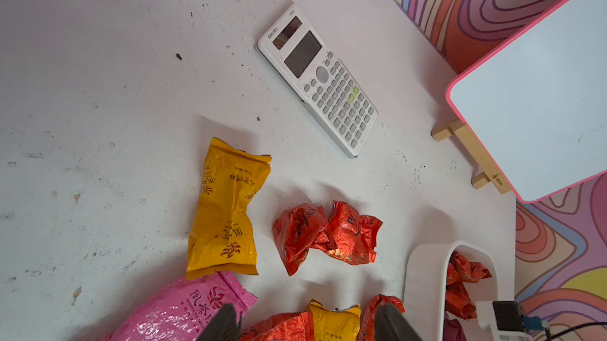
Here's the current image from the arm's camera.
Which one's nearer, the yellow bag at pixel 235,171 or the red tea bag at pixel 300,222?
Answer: The yellow bag
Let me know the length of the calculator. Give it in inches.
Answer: 6.5 inches
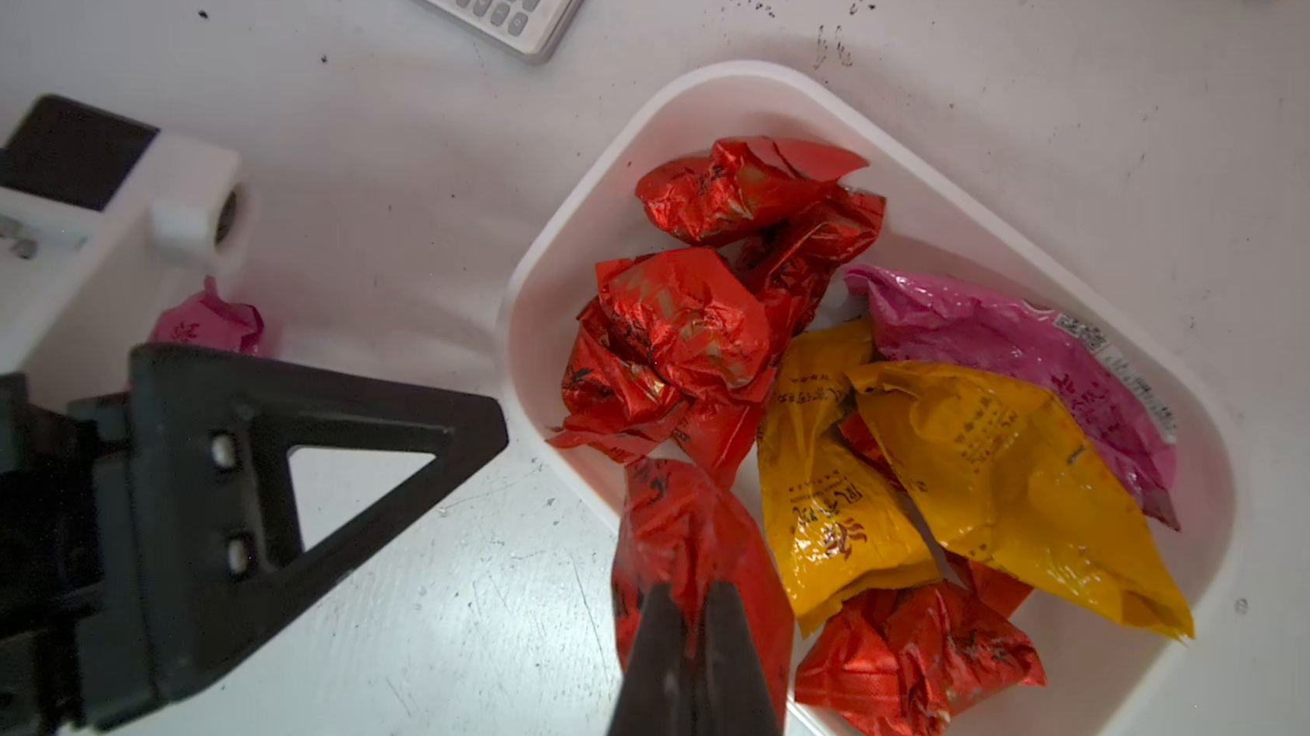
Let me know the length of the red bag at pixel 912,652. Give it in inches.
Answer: 2.7 inches
